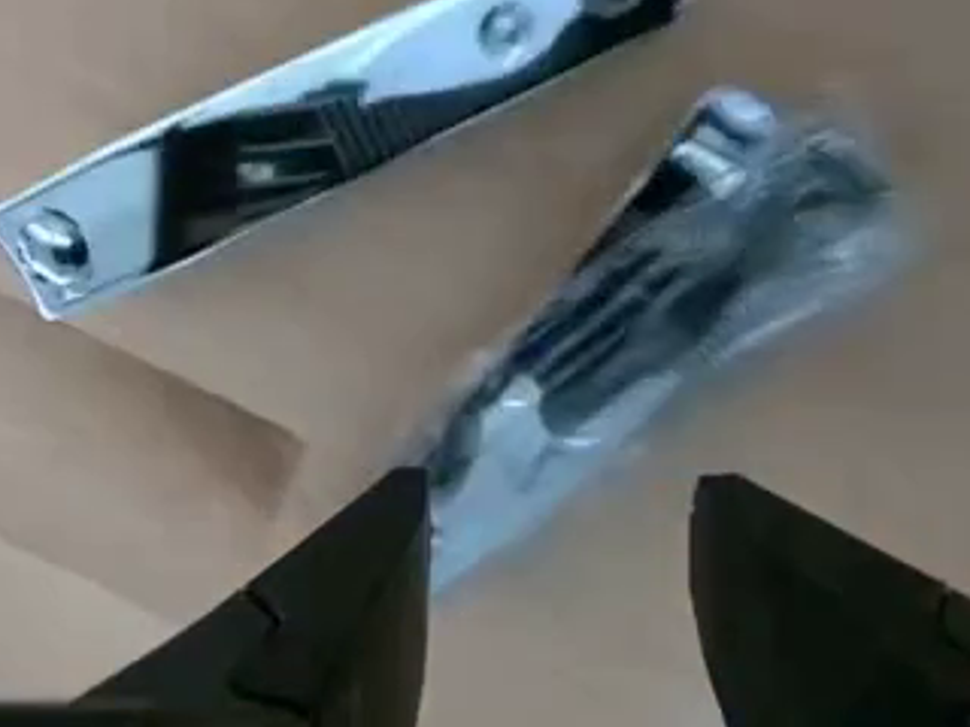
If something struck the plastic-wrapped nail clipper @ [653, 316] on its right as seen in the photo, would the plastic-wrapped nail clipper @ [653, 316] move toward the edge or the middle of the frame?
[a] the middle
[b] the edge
a
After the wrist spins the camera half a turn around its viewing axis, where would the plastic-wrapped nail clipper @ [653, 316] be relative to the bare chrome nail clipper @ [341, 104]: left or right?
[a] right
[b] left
b
